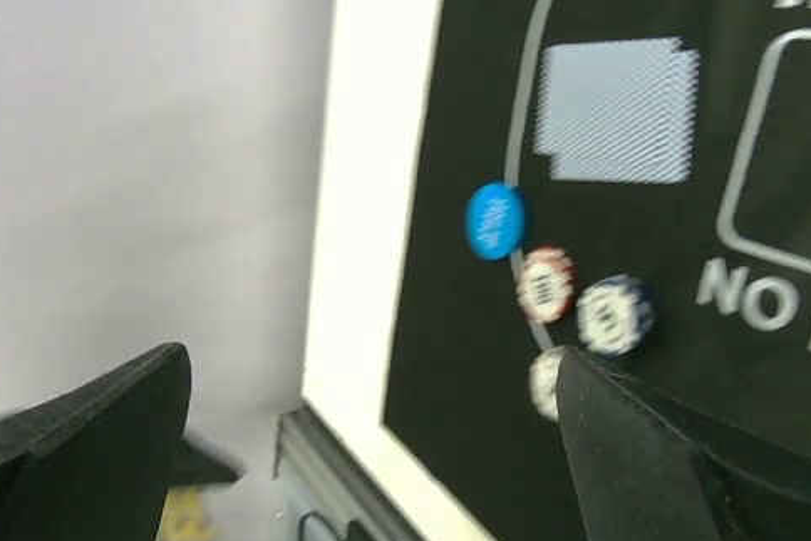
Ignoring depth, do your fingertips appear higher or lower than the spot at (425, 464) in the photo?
Higher
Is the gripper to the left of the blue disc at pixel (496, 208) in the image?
Yes
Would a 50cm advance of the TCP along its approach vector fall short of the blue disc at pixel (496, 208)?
No
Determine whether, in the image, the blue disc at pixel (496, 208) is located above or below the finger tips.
Above
